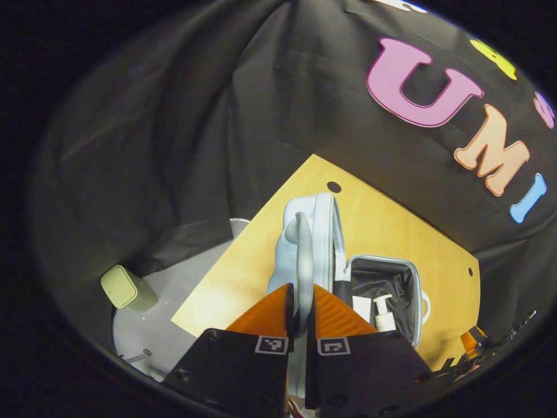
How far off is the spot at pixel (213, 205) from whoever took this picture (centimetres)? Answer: 91.8 cm
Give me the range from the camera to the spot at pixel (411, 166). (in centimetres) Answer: 50.3 cm
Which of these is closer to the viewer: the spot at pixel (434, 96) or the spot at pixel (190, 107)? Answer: the spot at pixel (434, 96)
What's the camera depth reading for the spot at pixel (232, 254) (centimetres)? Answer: 37.7 cm
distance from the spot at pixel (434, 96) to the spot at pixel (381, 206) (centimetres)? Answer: 50.4 cm
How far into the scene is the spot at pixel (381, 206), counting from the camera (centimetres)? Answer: 64.1 cm
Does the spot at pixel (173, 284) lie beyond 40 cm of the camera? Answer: yes
